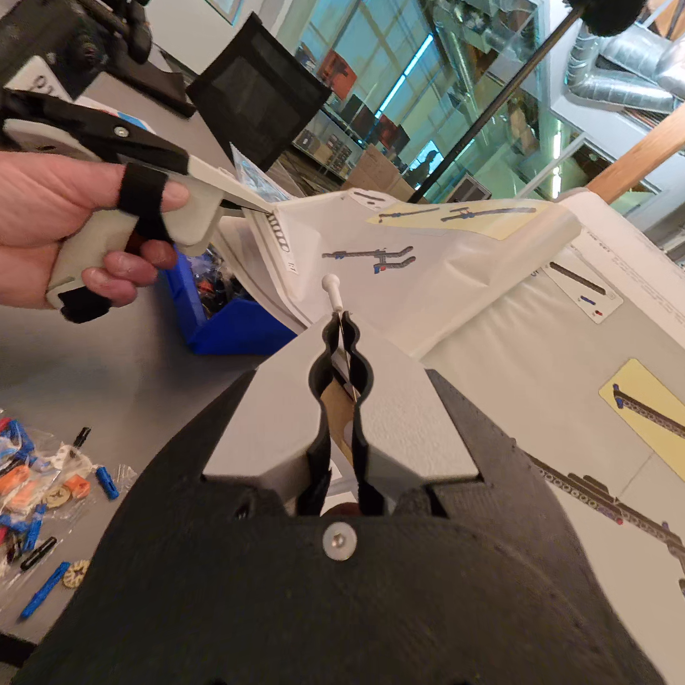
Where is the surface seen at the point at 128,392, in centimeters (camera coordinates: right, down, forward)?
(-19.0, 4.5, 25.5)

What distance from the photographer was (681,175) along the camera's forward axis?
8.529 ft

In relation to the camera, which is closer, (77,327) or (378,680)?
(378,680)

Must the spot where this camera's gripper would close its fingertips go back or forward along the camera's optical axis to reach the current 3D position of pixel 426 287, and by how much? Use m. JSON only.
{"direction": "forward", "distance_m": 0.028}

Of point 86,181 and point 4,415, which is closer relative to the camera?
point 86,181

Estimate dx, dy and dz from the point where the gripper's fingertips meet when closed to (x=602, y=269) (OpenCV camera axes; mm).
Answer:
(189, -39, 57)

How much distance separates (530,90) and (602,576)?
15.882 ft

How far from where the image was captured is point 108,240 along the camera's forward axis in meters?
0.19

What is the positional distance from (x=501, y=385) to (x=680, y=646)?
137mm

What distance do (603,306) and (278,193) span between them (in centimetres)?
37.3

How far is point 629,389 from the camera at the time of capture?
17.5 centimetres

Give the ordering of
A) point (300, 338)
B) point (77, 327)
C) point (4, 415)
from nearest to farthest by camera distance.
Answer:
1. point (300, 338)
2. point (4, 415)
3. point (77, 327)

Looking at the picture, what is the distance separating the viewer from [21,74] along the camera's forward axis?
0.568 feet

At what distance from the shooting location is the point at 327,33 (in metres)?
4.17

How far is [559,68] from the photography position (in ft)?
8.94

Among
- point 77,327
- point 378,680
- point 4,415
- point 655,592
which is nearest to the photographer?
point 378,680

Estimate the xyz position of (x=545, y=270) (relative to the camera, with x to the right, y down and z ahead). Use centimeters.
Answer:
(13.8, -4.9, 19.6)

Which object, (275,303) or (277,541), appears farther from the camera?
(275,303)

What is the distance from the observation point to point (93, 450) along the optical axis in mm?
214

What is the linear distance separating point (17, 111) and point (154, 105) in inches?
31.99

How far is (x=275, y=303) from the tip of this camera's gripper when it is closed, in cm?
7.1

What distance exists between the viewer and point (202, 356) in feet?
1.08

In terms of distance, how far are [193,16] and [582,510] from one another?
5.51m

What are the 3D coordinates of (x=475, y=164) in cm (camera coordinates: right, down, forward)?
(212.2, -283.7, 457.6)

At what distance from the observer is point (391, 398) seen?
8.4cm

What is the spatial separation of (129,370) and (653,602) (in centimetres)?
38.4

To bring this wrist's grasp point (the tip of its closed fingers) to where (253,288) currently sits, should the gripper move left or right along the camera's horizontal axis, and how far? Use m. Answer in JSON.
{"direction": "left", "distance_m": 0.067}
